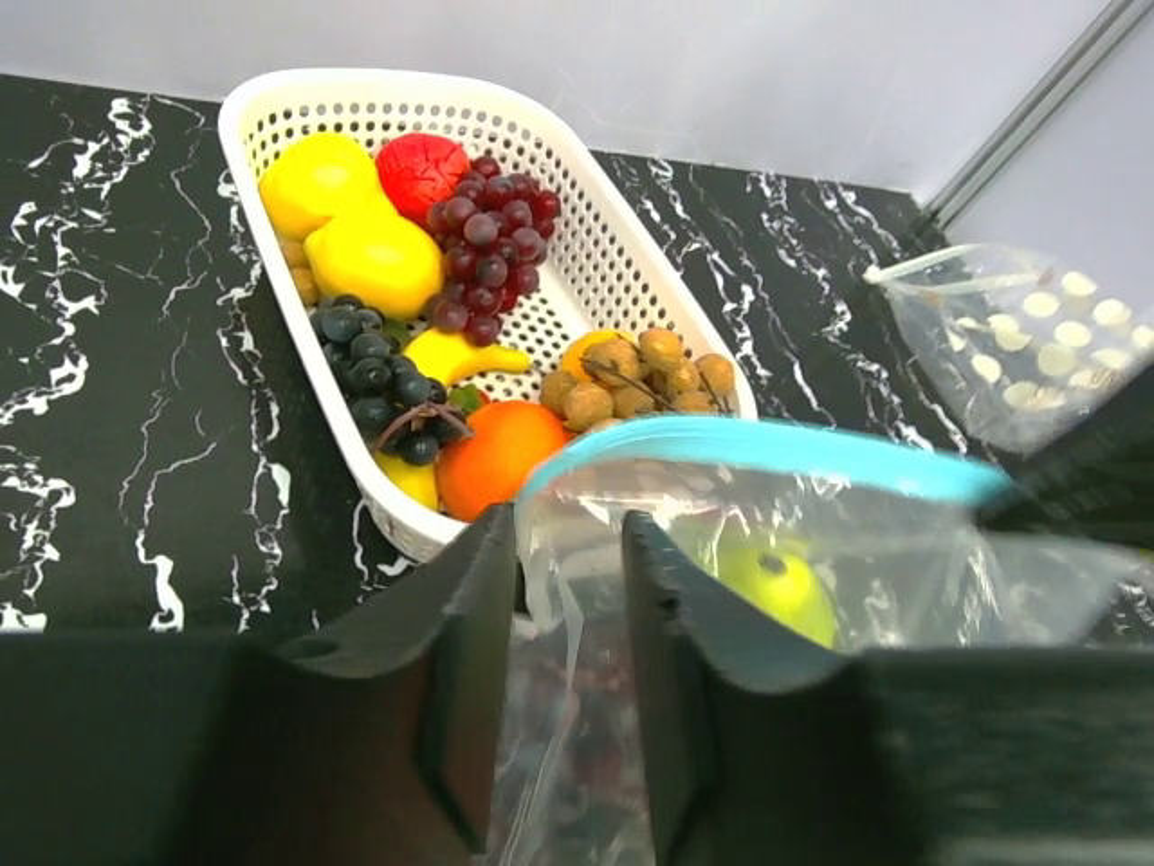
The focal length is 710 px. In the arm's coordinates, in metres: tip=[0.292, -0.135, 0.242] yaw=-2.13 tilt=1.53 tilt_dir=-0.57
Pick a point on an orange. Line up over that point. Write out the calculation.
Orange: at (482, 469)
Where the gripper would land: (406, 773)
Gap right in the image: about 0.007 m
Gap up in the image: about 0.125 m
Image right, in the arm's axes = (cos(yaw), sin(yaw)) = (cos(-2.13), sin(-2.13)) = (-0.531, -0.848)
Image up, in the arm's axes = (-sin(yaw), cos(yaw)) = (0.848, -0.531)
Move = gap right * image right + gap up * image up = 0.007 * (-0.531, -0.848) + 0.125 * (0.848, -0.531) = (0.102, -0.072) m
New position = tip + move = (0.292, -0.135) + (0.102, -0.072) = (0.394, -0.207) m
Distance to move = sqrt(0.102^2 + (-0.072)^2) = 0.125 m
Lined up to begin with (within 0.02 m)? 0.125 >= 0.02, so no
